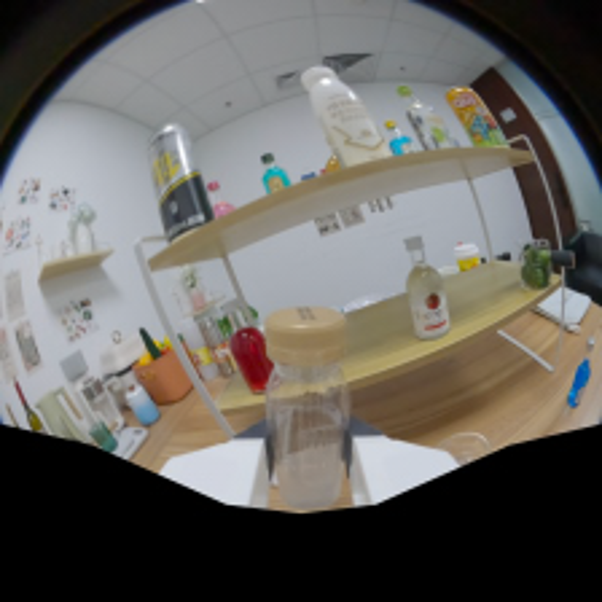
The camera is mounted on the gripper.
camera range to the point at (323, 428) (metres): 0.090
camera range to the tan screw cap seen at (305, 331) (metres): 0.083
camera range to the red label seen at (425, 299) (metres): 0.190
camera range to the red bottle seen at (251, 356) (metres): 0.219
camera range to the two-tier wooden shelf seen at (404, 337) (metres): 0.231
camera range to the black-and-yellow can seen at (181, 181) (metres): 0.181
